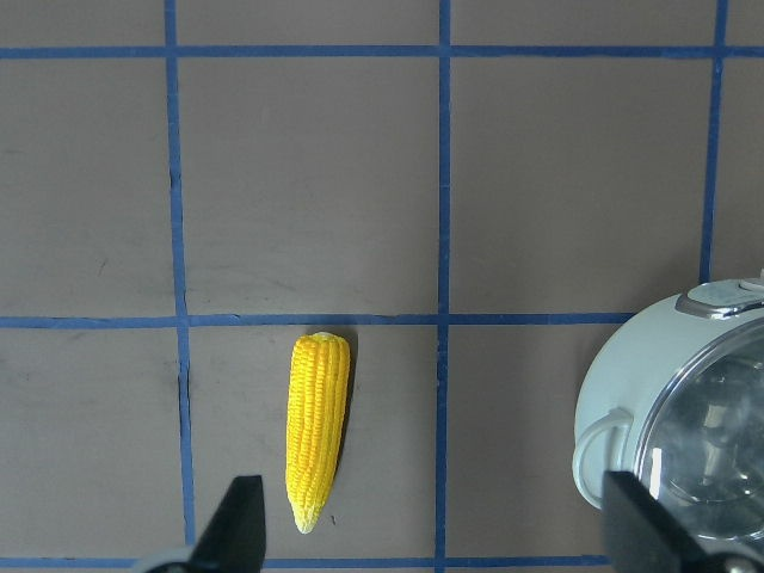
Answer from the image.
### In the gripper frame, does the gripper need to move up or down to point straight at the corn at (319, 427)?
Down

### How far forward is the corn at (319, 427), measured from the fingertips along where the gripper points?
About 30.8 cm

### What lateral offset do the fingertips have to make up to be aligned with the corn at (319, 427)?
Left by 7.0 cm

